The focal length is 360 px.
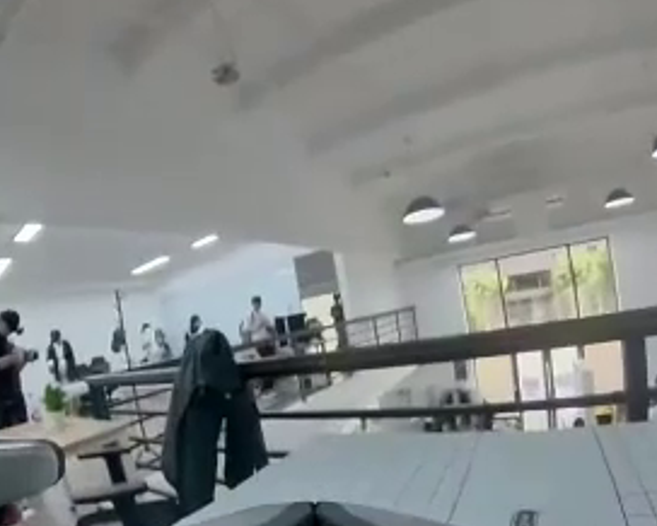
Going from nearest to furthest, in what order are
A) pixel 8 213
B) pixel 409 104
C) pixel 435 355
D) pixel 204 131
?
pixel 435 355 < pixel 8 213 < pixel 204 131 < pixel 409 104

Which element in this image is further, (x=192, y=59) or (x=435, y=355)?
(x=192, y=59)

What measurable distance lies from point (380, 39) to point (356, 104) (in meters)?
0.928

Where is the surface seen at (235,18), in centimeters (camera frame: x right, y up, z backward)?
(-70.5, 193.9, -259.6)

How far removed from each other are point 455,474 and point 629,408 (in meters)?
0.552

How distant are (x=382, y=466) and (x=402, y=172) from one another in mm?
4928

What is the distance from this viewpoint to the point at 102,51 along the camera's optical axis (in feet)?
8.229

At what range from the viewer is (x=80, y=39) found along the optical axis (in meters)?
2.279

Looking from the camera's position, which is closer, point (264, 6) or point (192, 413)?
point (192, 413)

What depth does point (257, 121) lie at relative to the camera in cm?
395.5

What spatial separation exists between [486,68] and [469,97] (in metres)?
0.432

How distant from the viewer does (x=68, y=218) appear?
2.258 meters

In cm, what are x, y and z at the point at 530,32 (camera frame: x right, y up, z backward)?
(187.4, 221.5, -297.6)

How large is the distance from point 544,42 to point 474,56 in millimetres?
706

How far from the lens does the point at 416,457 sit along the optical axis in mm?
818

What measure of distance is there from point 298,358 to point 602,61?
171.50 inches

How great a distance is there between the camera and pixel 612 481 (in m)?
0.497

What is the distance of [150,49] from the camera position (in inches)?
102.66

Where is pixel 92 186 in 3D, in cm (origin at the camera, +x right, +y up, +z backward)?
(-173.5, 60.8, -243.3)

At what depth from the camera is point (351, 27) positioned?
2.929 meters

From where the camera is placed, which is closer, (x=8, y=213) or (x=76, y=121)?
(x=8, y=213)

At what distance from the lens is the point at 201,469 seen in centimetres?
107.8

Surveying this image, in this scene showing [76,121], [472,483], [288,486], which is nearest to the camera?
[472,483]
